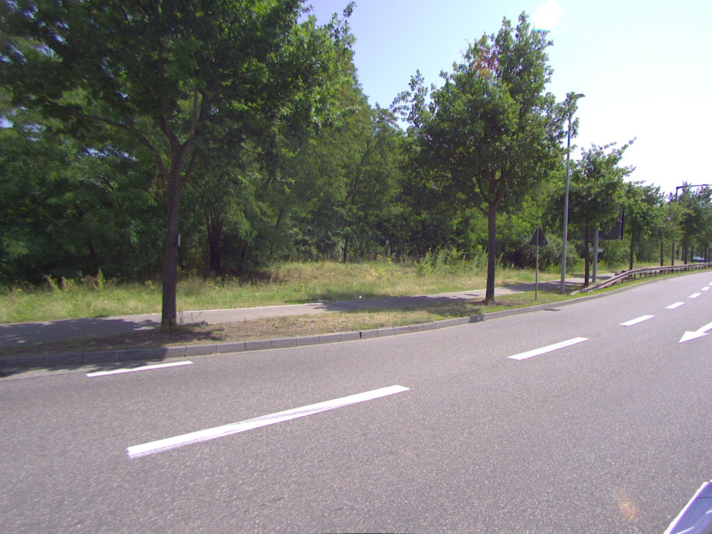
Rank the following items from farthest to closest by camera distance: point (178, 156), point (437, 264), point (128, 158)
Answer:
point (437, 264) → point (128, 158) → point (178, 156)

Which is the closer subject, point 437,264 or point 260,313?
point 260,313

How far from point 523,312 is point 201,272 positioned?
13274mm

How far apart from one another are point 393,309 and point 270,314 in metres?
3.39

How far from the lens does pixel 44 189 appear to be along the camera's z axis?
18.2 meters

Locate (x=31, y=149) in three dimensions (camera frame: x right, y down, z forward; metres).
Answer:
(-10.45, -3.66, 14.58)

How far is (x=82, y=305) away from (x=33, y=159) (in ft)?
24.9

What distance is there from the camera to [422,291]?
18774 mm

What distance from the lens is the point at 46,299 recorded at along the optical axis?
11.7m

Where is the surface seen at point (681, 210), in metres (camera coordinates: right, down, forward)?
(29.88, -4.97, 39.49)

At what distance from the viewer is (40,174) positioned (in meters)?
14.5

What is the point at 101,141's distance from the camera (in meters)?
7.81

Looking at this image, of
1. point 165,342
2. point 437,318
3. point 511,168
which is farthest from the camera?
point 511,168

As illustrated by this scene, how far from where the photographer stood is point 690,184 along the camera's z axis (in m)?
48.5

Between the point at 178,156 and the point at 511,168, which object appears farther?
the point at 511,168

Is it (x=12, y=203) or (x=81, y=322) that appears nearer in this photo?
(x=81, y=322)

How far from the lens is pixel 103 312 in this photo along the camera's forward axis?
36.5ft

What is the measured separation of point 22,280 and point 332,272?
12.4 meters

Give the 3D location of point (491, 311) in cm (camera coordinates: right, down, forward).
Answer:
(399, 126, 1287)

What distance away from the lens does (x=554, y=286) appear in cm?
2279

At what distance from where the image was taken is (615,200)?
67.7 ft

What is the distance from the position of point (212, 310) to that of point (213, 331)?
3.24 m

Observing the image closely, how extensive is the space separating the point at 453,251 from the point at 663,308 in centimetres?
1410
